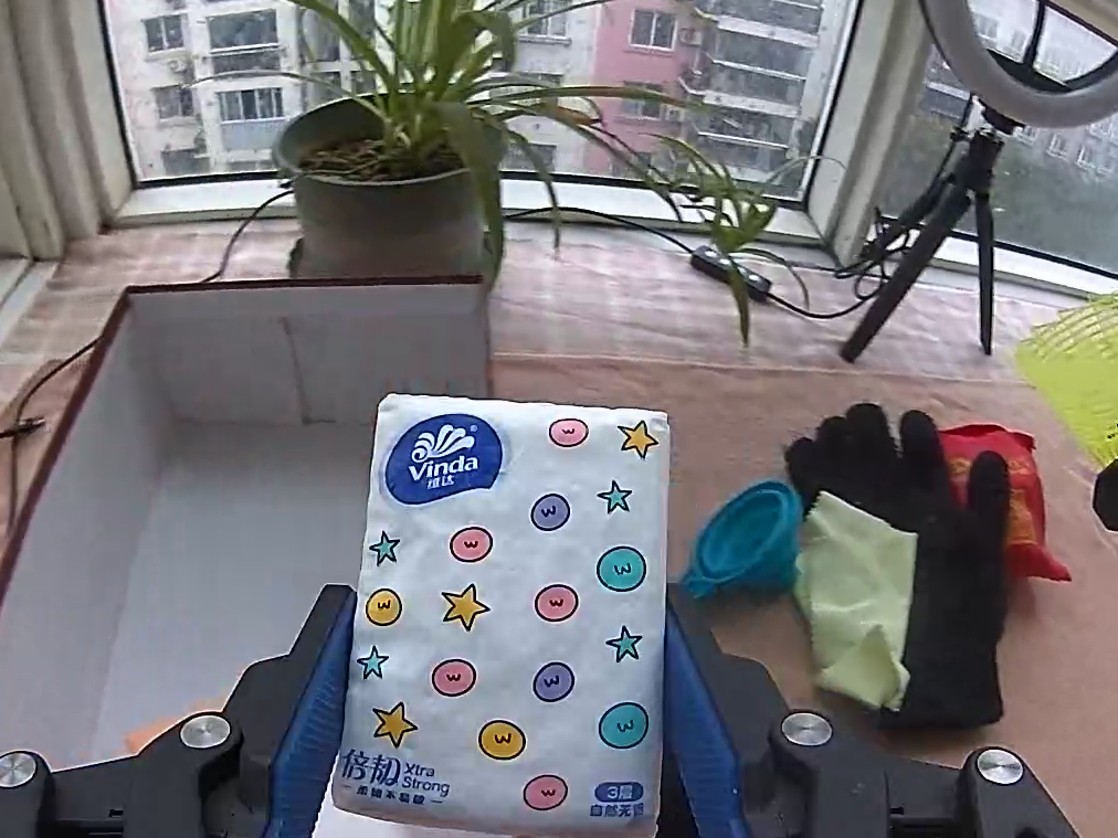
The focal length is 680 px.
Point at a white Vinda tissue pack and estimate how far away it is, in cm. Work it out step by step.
Position in the image: (515, 608)
Opposite edges: (356, 608), (664, 628)
Size in the image = sqrt((664 - 356)^2 + (628 - 608)^2) = 309 px
True size: about 5.0 cm
Distance from the camera = focal length * true size / size in the image = 680 * 5.0 / 309 = 11.0 cm
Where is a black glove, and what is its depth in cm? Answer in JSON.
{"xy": [929, 553], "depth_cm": 31.2}
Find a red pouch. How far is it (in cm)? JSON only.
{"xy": [1024, 509], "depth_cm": 31.9}
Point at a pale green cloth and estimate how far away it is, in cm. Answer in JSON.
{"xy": [852, 608], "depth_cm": 30.3}
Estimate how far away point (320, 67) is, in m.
0.495
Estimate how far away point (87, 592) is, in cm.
26.2
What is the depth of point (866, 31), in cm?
44.1
